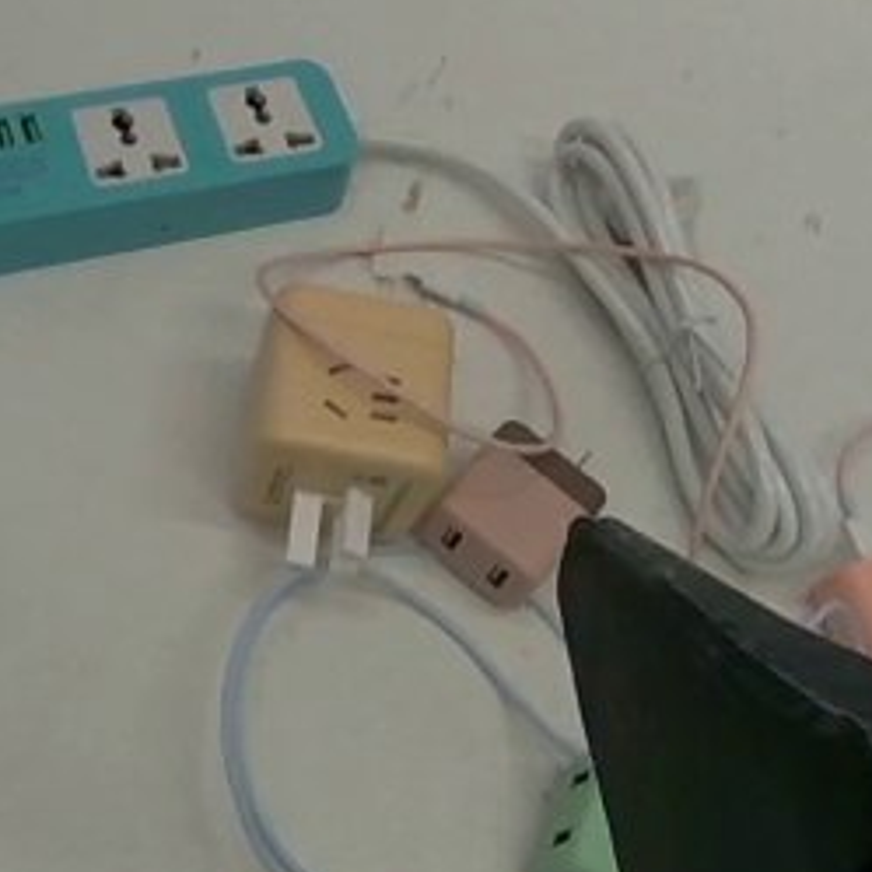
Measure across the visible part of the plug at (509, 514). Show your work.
Physical size ≈ 5.1 cm
Edges: (460, 580), (558, 452)
Size in pixels = √((558 − 460)² + (580 − 452)²) = 161 px
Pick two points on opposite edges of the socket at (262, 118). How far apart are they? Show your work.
Physical size ≈ 3.4 cm
Edges: (218, 124), (311, 113)
Size in pixels = √((311 − 218)² + (124 − 113)²) = 94 px
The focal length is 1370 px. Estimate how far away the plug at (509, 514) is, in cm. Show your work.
Distance from the camera = focal length × physical size / size in pixels = 1370 × 5.1 / 161 = 43.4 cm
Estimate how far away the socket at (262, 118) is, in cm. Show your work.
Distance from the camera = focal length × physical size / size in pixels = 1370 × 3.4 / 94 = 49.6 cm
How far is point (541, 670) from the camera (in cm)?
42.1
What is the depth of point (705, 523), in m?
0.444
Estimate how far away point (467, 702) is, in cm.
41.3
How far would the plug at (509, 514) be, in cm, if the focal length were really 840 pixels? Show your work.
Distance from the camera = focal length × physical size / size in pixels = 840 × 5.1 / 161 = 26.6 cm
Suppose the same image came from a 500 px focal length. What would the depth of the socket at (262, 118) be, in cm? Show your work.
Distance from the camera = focal length × physical size / size in pixels = 500 × 3.4 / 94 = 18.1 cm
